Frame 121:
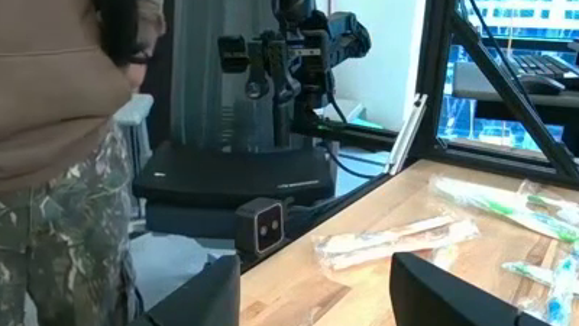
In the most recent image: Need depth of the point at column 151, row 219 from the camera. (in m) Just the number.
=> 1.31
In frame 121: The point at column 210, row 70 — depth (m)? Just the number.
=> 1.57
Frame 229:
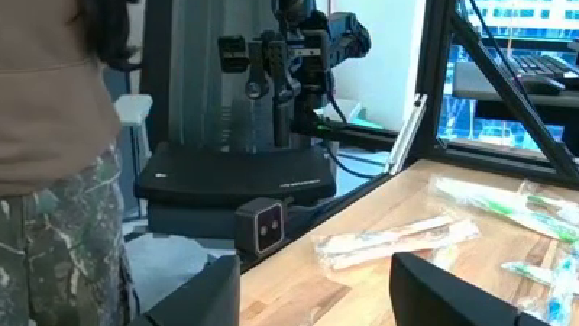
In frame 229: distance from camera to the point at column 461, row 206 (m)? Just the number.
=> 0.61
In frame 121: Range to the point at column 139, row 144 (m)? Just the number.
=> 1.39
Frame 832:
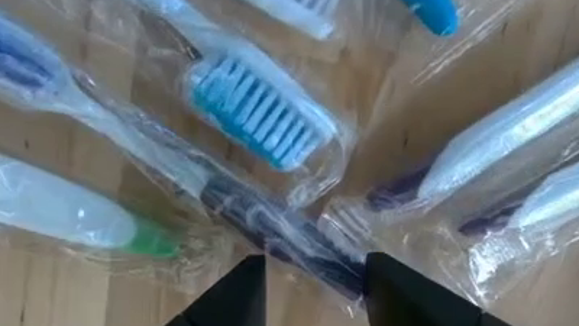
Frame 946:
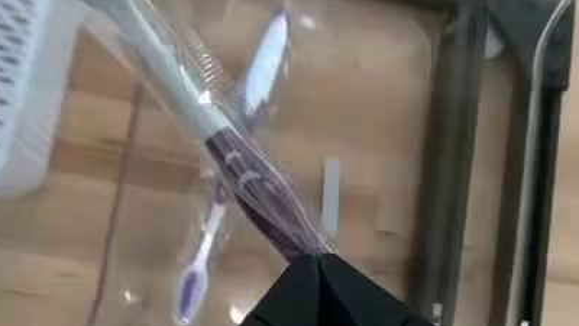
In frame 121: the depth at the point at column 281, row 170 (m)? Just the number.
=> 1.45
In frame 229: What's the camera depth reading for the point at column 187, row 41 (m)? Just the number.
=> 1.57
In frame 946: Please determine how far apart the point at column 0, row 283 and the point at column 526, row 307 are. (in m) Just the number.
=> 0.29
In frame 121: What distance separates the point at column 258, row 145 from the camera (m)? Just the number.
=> 1.62
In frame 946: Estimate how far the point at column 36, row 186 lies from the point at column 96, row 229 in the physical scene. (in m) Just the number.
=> 0.04
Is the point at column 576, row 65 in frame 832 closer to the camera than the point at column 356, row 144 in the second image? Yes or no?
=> yes
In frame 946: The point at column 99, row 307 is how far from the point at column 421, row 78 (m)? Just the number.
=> 0.23
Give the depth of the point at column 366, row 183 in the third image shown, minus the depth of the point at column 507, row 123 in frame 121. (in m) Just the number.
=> -0.88
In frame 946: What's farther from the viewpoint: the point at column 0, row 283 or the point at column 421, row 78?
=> point at column 421, row 78
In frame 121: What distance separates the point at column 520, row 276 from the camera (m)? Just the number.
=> 0.45
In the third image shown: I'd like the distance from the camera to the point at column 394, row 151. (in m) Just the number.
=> 0.11
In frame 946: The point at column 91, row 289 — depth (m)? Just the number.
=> 0.24
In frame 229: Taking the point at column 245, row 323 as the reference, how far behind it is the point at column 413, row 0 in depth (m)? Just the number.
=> 3.06
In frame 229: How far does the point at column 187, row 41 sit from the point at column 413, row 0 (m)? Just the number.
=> 2.34
